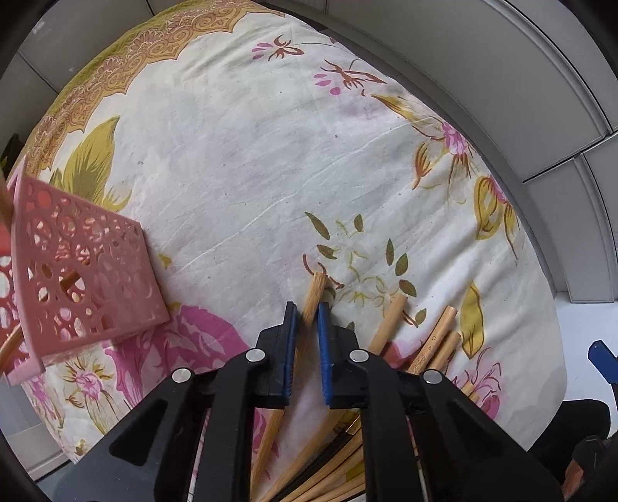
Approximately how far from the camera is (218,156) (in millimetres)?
136

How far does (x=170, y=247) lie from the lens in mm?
129

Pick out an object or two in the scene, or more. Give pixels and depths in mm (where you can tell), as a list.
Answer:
- pink perforated basket [85, 270]
- cloth [251, 162]: 136 mm

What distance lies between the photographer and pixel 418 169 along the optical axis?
13.8cm

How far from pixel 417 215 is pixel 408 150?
0.05m

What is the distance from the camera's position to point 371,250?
5.17 inches

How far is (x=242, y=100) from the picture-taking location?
0.14 m

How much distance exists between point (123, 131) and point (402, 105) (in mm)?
230

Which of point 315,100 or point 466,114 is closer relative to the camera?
point 315,100

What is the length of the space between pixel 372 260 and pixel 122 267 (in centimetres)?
13.6

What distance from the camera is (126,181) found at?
0.432 feet

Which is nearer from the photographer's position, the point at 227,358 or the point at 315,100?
the point at 227,358

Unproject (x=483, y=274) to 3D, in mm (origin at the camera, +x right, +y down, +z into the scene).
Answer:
(118, 15, 129)

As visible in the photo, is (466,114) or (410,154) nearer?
(410,154)

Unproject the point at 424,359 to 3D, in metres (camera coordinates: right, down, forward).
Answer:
(0.068, 0.062, 0.118)

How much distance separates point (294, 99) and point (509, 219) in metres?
0.18

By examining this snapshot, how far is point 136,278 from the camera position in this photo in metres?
0.10

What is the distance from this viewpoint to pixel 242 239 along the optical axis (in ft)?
0.43
